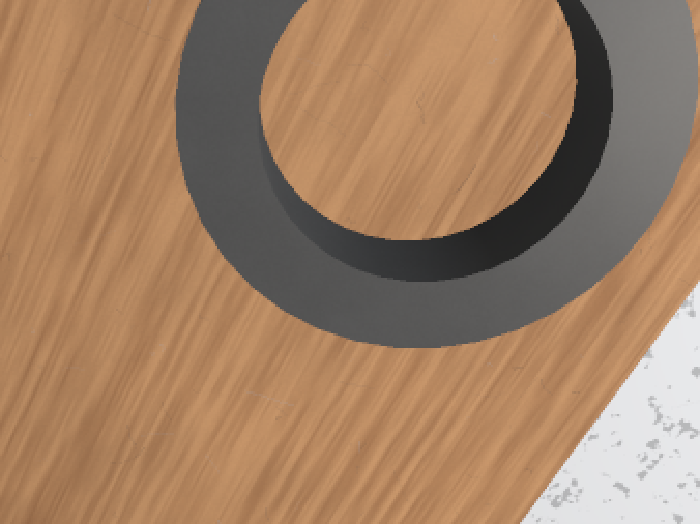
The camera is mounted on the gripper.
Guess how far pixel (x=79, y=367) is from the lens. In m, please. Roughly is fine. 0.23 m.
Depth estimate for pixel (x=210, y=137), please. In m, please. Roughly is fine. 0.19 m.
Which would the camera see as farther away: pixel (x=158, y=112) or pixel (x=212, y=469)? Pixel (x=212, y=469).
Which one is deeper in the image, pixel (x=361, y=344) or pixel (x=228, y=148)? Pixel (x=361, y=344).
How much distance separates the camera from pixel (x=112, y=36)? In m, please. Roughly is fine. 0.20 m.
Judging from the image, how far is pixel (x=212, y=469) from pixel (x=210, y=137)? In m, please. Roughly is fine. 0.11 m.
